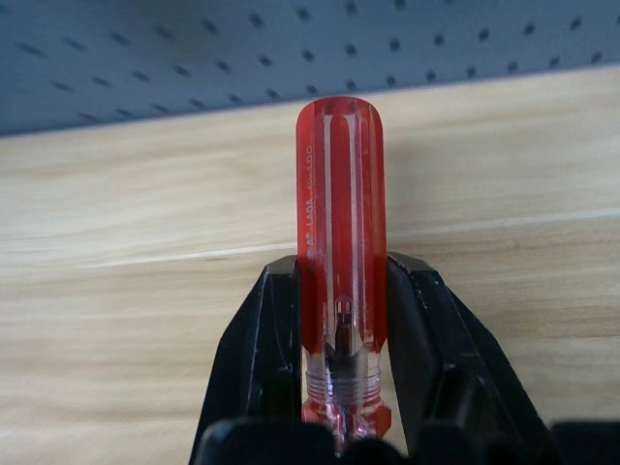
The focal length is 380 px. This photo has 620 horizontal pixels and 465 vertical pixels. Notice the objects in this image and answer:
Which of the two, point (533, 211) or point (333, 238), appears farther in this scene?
point (533, 211)

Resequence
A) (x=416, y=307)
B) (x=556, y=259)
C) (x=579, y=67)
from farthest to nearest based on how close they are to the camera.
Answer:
1. (x=579, y=67)
2. (x=556, y=259)
3. (x=416, y=307)

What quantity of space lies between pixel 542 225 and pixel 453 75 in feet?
0.278

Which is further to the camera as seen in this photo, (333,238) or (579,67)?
(579,67)

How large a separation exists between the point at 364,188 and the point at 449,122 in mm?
114

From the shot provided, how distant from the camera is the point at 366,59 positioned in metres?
0.183

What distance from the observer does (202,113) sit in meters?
0.216

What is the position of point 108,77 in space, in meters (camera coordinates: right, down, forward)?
(-0.103, -0.081, 0.195)

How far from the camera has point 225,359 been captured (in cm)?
6.7

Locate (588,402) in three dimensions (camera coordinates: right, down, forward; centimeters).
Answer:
(9.9, 6.0, 13.4)

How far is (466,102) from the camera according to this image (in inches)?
7.45

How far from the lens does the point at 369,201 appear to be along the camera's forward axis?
0.095 meters

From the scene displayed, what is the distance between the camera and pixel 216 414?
0.197 feet

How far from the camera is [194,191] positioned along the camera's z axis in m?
0.197

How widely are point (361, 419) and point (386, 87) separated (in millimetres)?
162

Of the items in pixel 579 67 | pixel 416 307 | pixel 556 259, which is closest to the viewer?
pixel 416 307

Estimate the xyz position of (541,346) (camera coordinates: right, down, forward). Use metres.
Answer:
(0.087, 0.043, 0.143)

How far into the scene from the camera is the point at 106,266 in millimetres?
189

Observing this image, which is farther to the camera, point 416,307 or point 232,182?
point 232,182

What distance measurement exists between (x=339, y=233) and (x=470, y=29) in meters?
0.132

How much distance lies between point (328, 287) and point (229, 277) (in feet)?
0.304

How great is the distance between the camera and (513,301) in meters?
0.149

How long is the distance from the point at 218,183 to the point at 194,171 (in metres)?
0.017
